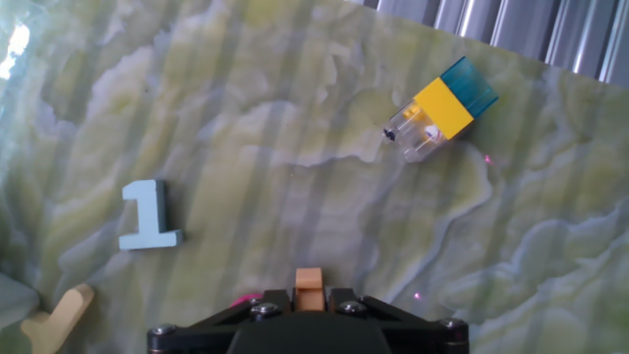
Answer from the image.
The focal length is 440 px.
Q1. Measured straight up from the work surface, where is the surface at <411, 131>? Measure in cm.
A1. 2.7 cm.

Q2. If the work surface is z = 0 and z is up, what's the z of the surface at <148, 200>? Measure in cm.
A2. 1.6 cm.

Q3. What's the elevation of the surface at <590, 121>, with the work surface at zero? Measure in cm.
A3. 0.0 cm.

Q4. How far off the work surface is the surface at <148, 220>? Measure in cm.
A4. 1.6 cm.

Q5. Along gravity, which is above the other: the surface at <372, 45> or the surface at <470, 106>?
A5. The surface at <470, 106>.

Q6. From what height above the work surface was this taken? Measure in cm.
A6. 28.4 cm.

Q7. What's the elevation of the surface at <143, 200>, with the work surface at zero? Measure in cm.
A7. 1.5 cm.

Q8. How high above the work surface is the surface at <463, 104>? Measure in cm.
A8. 3.0 cm.

